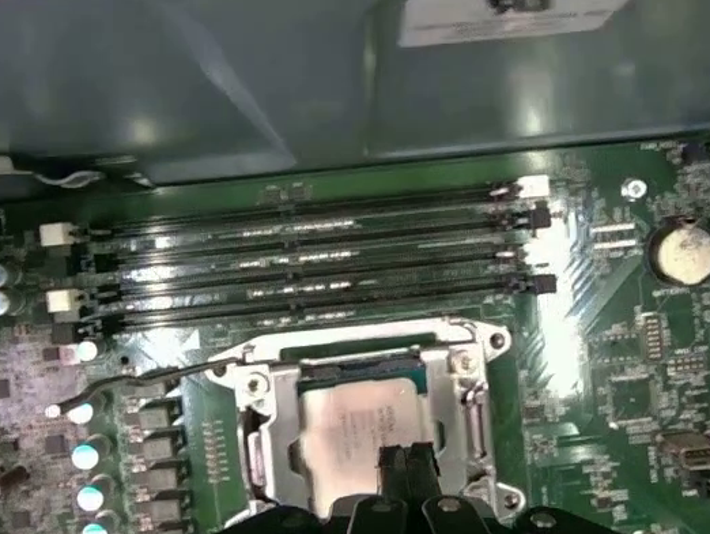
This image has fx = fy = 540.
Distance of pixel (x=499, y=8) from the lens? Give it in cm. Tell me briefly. 7.0 cm.
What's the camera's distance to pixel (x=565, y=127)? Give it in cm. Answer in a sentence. I'd estimate 15.4 cm.
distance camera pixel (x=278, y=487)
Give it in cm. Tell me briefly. Estimated at 17.4 cm.
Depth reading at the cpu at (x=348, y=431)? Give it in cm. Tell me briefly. 17.7 cm.
